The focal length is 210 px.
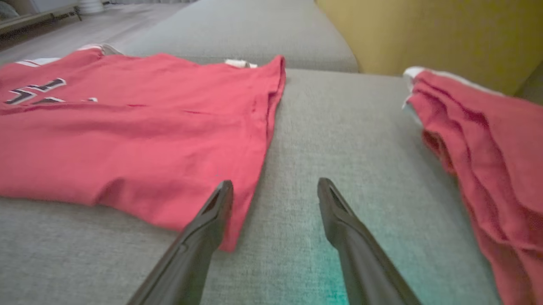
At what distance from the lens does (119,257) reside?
0.097 meters

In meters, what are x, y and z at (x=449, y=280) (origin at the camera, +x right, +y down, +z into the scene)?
(0.086, 0.054, 0.098)

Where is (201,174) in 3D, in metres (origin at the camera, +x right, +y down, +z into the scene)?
(-0.042, 0.003, 0.126)

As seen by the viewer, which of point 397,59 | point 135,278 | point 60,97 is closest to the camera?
point 135,278

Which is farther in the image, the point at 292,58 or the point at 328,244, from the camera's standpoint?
the point at 292,58

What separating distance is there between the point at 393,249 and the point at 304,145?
87 mm

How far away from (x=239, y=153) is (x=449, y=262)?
130 millimetres

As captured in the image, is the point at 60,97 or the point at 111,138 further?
the point at 60,97

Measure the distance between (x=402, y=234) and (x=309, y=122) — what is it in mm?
108

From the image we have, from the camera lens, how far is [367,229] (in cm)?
7.5

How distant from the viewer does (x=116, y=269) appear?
94 mm

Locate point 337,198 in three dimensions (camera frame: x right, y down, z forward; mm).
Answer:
(29, 13, 92)

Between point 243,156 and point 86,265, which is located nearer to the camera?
point 86,265

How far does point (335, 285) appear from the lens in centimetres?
9.4

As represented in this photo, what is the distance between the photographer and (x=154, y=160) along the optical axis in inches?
5.11

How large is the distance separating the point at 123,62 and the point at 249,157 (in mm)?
237

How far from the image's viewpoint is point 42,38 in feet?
5.523

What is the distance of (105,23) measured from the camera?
203.5 centimetres

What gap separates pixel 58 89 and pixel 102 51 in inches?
4.38

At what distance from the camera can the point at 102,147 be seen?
138mm

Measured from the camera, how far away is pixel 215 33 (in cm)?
46.1

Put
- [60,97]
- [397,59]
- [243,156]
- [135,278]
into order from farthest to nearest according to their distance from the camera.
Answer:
[397,59] > [60,97] > [243,156] > [135,278]

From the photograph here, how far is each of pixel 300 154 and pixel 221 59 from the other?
1.205 ft
